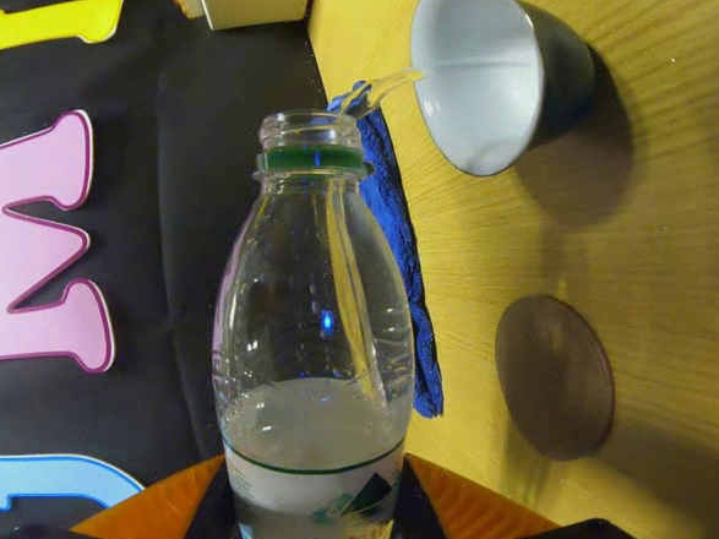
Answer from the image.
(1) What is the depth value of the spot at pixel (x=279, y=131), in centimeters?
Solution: roughly 10.1 centimeters
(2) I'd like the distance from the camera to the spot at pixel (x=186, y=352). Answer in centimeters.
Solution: roughly 40.2 centimeters
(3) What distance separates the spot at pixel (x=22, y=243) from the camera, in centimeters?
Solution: roughly 33.3 centimeters
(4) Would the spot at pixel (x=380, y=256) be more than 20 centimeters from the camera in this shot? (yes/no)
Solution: no
